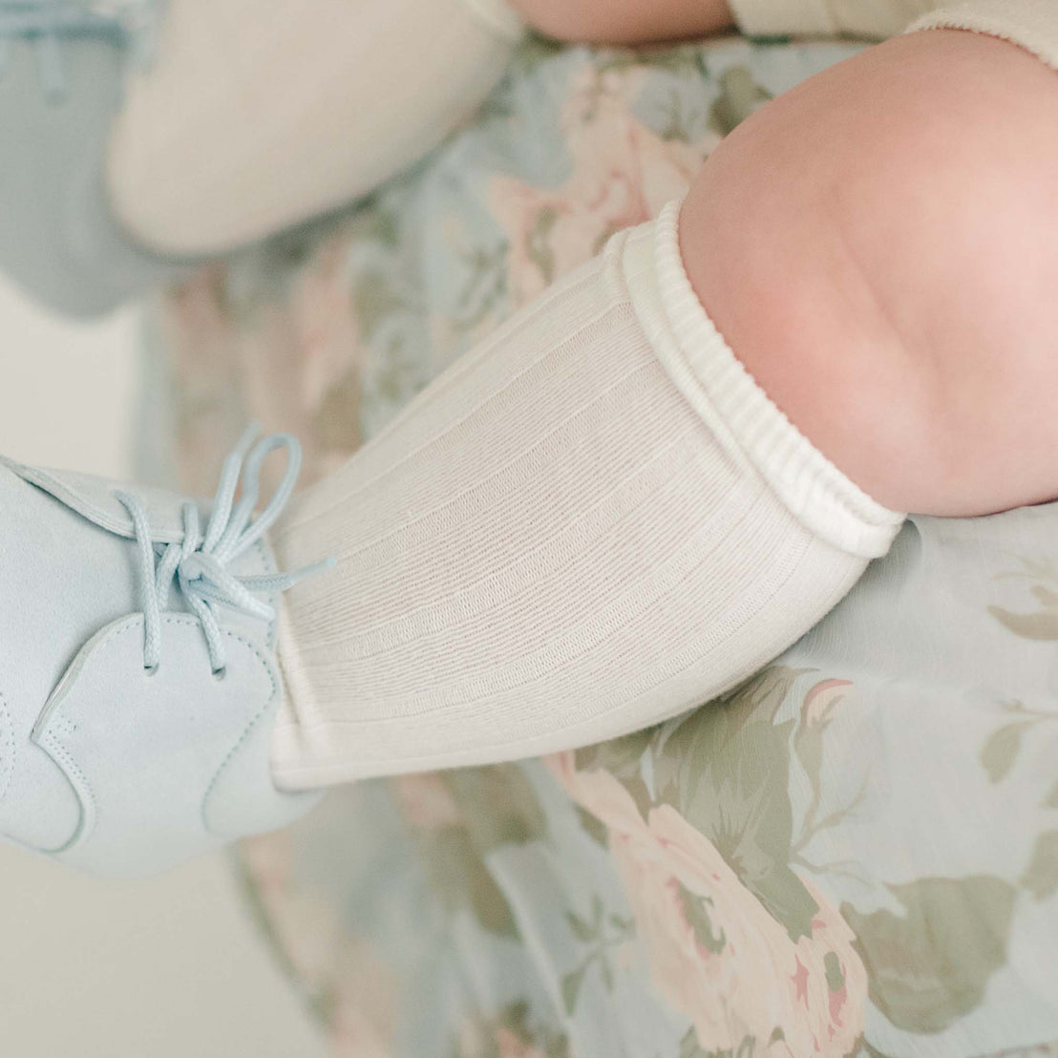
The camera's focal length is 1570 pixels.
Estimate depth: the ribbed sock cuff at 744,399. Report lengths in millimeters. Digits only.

258

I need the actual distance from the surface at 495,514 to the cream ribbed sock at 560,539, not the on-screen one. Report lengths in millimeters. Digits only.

13

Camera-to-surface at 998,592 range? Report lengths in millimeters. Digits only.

262

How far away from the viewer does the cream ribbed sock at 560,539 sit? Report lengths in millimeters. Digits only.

273

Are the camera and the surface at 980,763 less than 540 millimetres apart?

Yes.

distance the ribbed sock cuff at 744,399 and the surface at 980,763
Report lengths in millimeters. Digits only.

69

